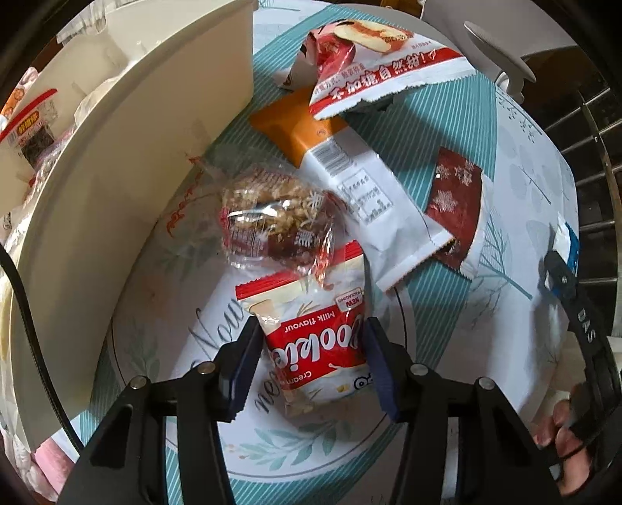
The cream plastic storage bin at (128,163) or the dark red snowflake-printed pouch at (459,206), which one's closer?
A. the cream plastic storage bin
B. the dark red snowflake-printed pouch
A
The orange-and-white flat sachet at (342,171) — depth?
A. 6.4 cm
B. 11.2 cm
B
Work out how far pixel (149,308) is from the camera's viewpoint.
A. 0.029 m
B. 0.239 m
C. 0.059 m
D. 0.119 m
D
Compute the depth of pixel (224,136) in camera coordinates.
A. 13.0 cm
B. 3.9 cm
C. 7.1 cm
A
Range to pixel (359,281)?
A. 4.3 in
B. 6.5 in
A
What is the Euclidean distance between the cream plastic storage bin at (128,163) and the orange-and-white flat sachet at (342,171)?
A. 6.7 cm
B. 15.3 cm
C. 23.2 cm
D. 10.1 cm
D
